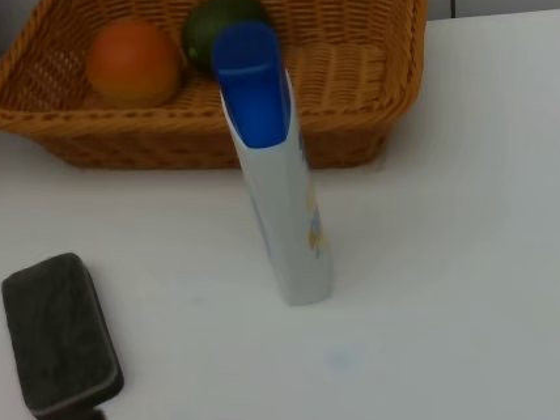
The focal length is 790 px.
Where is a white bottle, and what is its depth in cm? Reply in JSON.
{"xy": [257, 93], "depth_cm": 35.8}
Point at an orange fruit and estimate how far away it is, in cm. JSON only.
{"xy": [134, 64], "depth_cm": 56.6}
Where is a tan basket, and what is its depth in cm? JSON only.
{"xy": [350, 21], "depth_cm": 63.3}
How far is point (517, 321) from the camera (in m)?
0.451
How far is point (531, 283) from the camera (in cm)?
46.8
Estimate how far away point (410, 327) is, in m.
0.453
